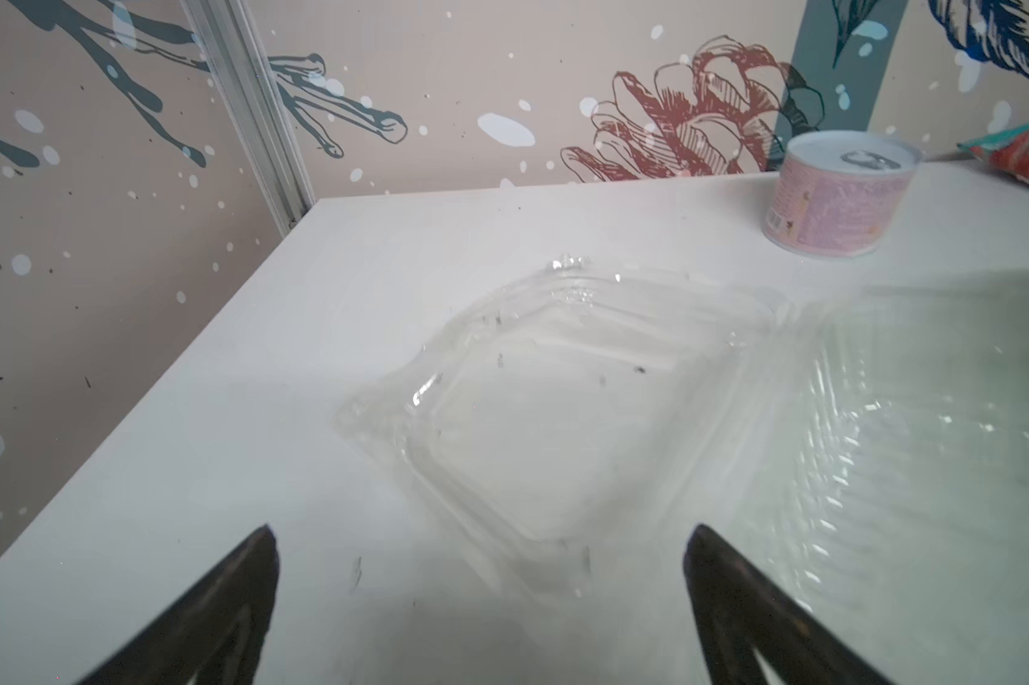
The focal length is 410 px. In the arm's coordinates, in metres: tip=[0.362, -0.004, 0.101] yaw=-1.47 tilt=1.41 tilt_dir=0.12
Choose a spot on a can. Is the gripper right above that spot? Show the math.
Can: pixel (845, 178)
Where the gripper would land: (504, 674)
Offset right in the picture ≈ 0.240 m
Offset up in the picture ≈ 0.221 m
Picture right, in the arm's axes = (cos(yaw), sin(yaw)) = (cos(-1.47), sin(-1.47)) = (0.101, -0.995)
Picture up, in the arm's axes = (-sin(yaw), cos(yaw)) = (0.995, 0.101)
Move = offset right · picture right + offset up · picture up = 0.240 · (0.101, -0.995) + 0.221 · (0.995, 0.101) = (0.244, -0.216) m
Target = tip + move = (0.362, -0.004) + (0.244, -0.216) = (0.606, -0.220) m
Length of the move = √(0.244² + (-0.216)²) = 0.326 m
Lined up (within 0.02 m)? 0.326 ≥ 0.02, so no
